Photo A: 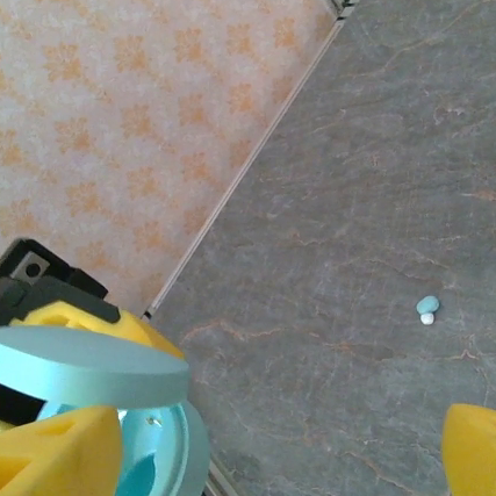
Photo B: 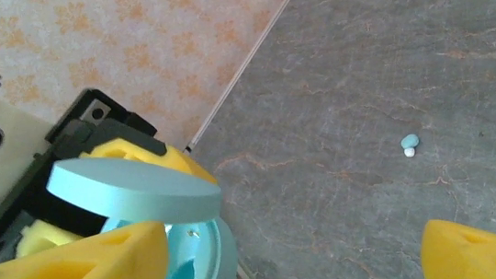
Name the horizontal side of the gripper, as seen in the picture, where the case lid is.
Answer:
left
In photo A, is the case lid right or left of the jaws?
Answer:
left
